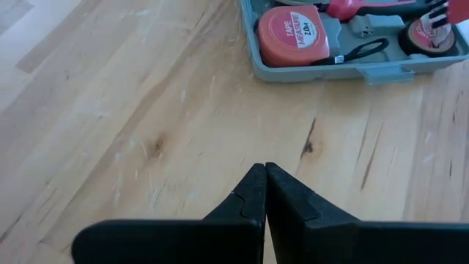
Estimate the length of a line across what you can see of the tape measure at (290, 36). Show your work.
Real size: about 5.8 cm
Edge pixels: (259, 38), (325, 34)
Size in the image = sqrt((325 - 259)^2 + (38 - 34)^2) = 66 px
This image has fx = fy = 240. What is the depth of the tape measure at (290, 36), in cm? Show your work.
Distance = focal length * real size / size in the image = 240 * 5.8 / 66 = 21.1 cm
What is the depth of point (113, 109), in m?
0.184
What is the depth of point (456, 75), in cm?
24.0
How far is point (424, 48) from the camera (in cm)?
21.6
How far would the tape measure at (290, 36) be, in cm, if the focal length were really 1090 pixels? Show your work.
Distance = focal length * real size / size in the image = 1090 * 5.8 / 66 = 95.8 cm
